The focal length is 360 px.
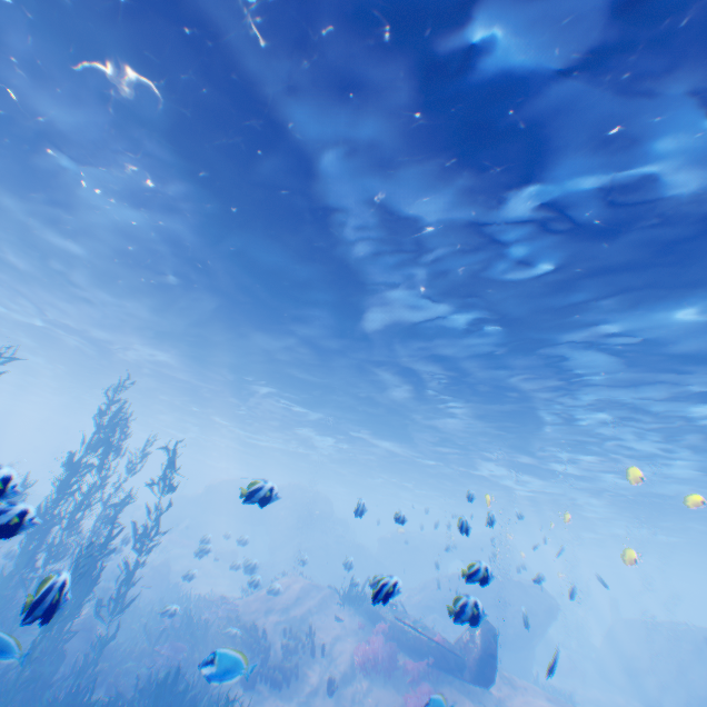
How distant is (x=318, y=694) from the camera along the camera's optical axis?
11962 mm

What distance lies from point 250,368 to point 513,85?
56.6ft

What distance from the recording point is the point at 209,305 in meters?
14.7

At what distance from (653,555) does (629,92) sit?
2412 inches

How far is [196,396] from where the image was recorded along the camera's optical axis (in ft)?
91.4

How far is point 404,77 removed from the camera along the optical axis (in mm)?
6171

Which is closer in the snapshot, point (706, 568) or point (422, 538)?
point (422, 538)

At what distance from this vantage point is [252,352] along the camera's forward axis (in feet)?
59.1

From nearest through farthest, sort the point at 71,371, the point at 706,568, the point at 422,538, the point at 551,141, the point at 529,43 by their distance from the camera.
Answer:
the point at 529,43
the point at 551,141
the point at 71,371
the point at 422,538
the point at 706,568

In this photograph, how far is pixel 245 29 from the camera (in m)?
6.08

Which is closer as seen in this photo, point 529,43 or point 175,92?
point 529,43

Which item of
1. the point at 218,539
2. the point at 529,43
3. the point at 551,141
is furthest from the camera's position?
the point at 218,539

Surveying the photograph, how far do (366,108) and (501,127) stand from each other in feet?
8.32

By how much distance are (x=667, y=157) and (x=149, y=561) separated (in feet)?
111

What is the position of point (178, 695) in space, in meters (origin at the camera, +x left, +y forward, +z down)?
(4.90, 9.95, 9.57)

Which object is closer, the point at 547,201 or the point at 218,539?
the point at 547,201

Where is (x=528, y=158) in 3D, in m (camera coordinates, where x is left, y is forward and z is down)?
(-3.38, 6.88, -3.77)

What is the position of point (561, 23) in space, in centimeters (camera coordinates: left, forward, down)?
(-302, 516, -477)

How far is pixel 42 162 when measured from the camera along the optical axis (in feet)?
32.2

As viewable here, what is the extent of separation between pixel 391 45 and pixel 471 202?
3.40 metres

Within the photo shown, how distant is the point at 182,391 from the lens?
27.6 meters

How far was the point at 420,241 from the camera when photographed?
30.4 feet

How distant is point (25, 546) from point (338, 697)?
11012mm
